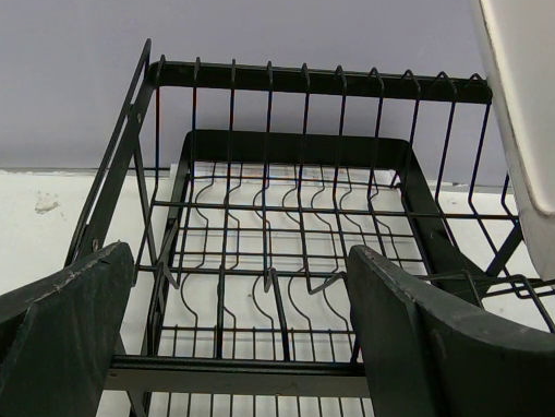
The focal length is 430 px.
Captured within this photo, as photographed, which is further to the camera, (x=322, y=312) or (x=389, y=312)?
(x=322, y=312)

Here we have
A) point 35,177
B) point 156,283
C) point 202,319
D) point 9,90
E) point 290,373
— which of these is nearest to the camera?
point 290,373

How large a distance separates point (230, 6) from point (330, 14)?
105 mm

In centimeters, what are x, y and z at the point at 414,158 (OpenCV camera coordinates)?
(16.8, -6.1, 53.6)

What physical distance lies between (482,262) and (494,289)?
0.122 feet

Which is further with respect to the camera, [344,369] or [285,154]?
[285,154]

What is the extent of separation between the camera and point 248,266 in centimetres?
44.9

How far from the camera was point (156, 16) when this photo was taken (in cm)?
43.0

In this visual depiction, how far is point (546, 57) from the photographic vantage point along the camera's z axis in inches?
9.20

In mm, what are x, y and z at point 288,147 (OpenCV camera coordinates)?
(13, -78, 552)

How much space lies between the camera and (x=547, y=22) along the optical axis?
0.779 ft

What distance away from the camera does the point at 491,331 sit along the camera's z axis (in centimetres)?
7.6

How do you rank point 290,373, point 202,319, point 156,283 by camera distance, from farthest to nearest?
point 202,319
point 156,283
point 290,373

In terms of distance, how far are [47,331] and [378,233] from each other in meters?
0.438

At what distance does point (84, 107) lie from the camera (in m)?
0.494

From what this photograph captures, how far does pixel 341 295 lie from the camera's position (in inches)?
17.29

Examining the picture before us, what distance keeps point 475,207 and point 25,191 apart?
565 mm

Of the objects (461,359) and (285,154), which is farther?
(285,154)

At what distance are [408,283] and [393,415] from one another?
0.104 ft

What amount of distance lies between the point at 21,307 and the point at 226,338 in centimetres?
32.4

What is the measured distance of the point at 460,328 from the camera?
0.251 ft

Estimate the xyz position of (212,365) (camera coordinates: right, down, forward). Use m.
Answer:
(-0.022, 0.052, 0.141)

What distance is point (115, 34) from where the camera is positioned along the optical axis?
1.437 ft
